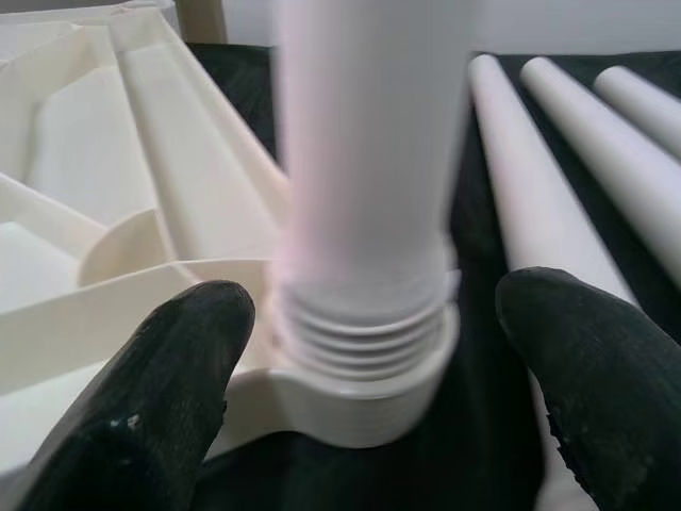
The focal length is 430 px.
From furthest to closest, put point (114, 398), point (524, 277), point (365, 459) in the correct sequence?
point (365, 459), point (524, 277), point (114, 398)

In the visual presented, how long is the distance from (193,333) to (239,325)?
0.73 inches

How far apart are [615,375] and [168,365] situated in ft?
0.222

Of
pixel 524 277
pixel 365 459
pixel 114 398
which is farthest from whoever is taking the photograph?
pixel 365 459

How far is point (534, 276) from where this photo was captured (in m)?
0.094

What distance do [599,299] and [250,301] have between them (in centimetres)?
7.2

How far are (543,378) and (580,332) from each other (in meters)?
0.018

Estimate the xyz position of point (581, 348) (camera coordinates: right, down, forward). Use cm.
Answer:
(4.0, 1.6, 7.1)

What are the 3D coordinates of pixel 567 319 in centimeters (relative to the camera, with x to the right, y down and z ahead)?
(4.0, 1.2, 7.5)

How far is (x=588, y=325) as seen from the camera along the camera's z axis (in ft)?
0.232

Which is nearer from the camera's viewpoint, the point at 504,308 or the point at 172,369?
the point at 172,369

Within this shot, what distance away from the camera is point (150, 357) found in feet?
0.211

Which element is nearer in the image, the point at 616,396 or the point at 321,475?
the point at 616,396

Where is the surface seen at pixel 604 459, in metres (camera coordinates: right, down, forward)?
(0.040, 0.032, 0.065)

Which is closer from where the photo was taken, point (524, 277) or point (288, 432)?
point (524, 277)

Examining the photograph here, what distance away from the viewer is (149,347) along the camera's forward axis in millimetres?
66

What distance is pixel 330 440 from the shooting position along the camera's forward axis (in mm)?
135

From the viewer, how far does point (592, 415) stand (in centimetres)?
6.8

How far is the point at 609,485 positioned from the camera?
65 millimetres

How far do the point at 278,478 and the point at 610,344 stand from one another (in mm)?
102

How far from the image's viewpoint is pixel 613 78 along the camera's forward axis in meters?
0.391

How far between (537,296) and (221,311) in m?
0.062

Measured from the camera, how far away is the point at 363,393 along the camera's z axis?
0.372ft
